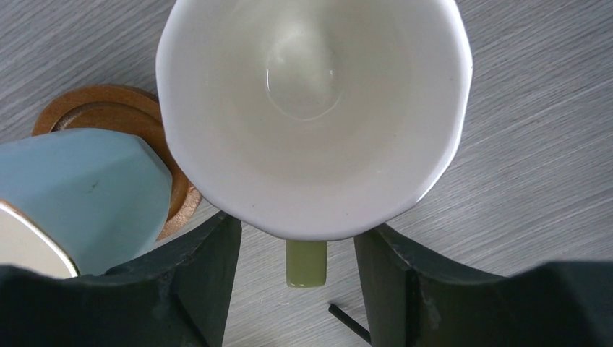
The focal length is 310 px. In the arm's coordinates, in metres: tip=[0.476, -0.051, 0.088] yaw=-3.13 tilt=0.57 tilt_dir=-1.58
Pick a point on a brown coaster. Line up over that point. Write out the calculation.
Brown coaster: pixel (111, 108)
Going straight down, the gripper lands at: (296, 173)
Gap right in the picture ~ -0.111 m
Gap up in the picture ~ 0.045 m
Picture right, in the arm's axes = (cos(yaw), sin(yaw)) = (cos(-3.13), sin(-3.13)) = (-1.000, -0.012)
Picture up, in the arm's axes = (-sin(yaw), cos(yaw)) = (0.012, -1.000)
Move = gap right * picture right + gap up * picture up = -0.111 * (-1.000, -0.012) + 0.045 * (0.012, -1.000) = (0.112, -0.044) m
New position = tip + move = (0.476, -0.051) + (0.112, -0.044) = (0.588, -0.095) m
Distance to move = sqrt(0.112**2 + (-0.044)**2) = 0.120 m
Lined up before the move (within 0.02 m)? 0.120 >= 0.02, so no
